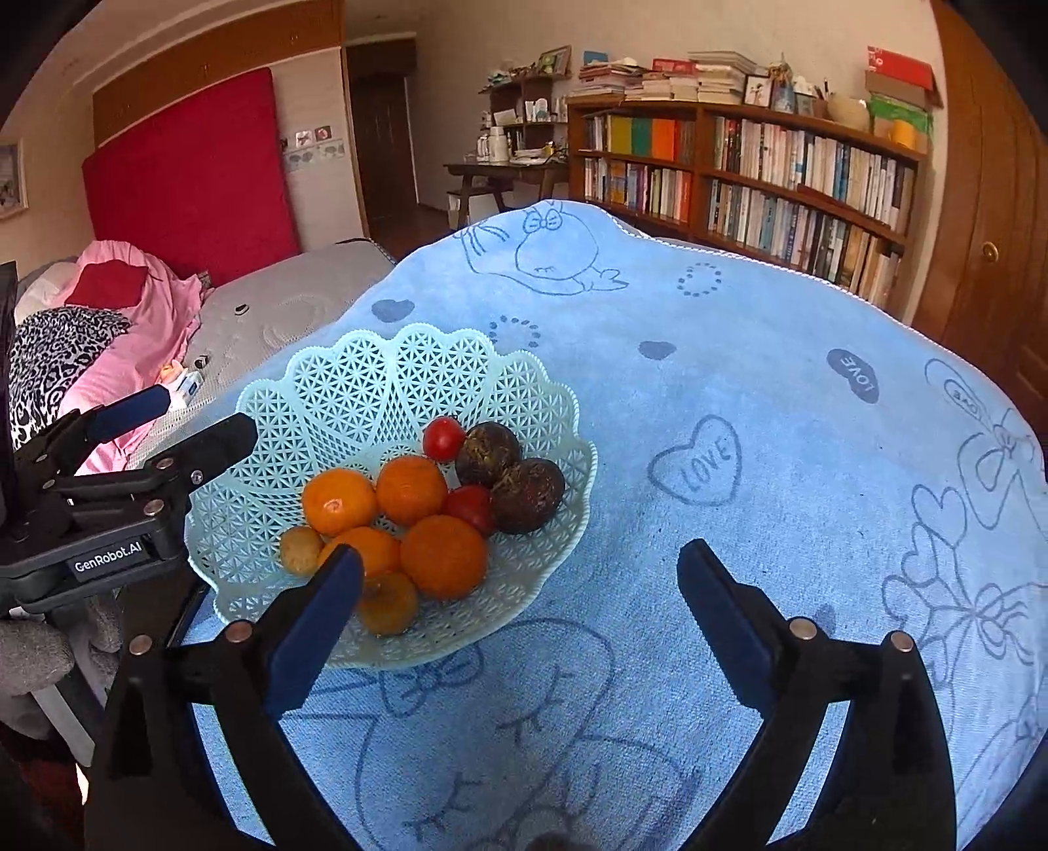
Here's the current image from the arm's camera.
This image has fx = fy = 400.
Operator: width check, the dark fruit near column 525, row 497 vs 2 cm: is it wider
(yes/no)
Robot: Yes
